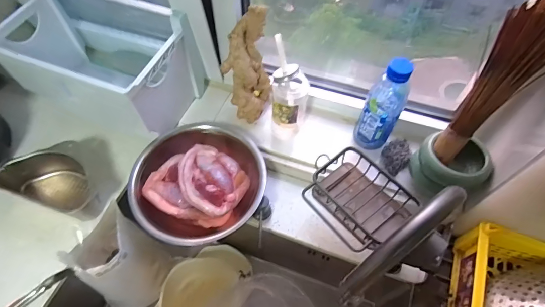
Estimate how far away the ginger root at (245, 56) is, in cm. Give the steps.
Edges: (248, 7), (254, 123)
Physical size ≈ 24.6 cm
Size in pixels = √((254 - 248)² + (123 - 7)²) = 116 px
Focal length ≈ 330 px
Depth = focal length × physical size / size in pixels = 330 × 24.6 / 116 = 70.0 cm
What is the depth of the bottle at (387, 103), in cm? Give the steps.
Edges: (406, 58), (361, 147)
Physical size ≈ 19.0 cm
Size in pixels = √((406 - 361)² + (147 - 58)²) = 100 px
Depth = focal length × physical size / size in pixels = 330 × 19.0 / 100 = 62.7 cm
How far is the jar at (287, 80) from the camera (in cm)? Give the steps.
Edges: (281, 34), (275, 134)
Physical size ≈ 20.5 cm
Size in pixels = √((281 - 275)² + (134 - 34)²) = 100 px
Depth = focal length × physical size / size in pixels = 330 × 20.5 / 100 = 67.7 cm
